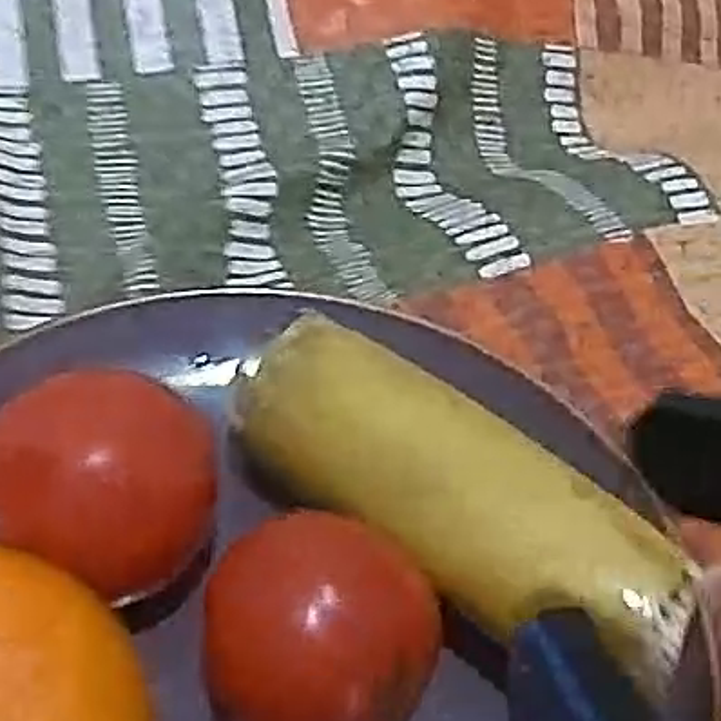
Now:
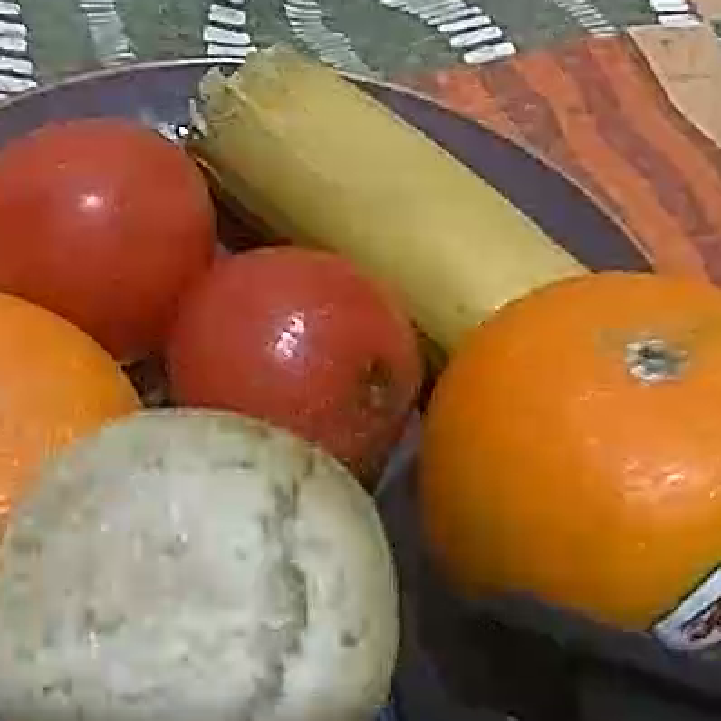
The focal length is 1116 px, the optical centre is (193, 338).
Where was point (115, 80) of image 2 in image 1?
[134, 312]
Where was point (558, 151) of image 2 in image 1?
[566, 371]
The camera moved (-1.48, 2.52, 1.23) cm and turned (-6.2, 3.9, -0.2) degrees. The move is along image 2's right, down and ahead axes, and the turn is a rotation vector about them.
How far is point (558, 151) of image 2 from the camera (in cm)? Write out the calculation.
In image 1: (566, 371)
Lens distortion: too large to triangulate
Estimated depth ≈ 26.8 cm
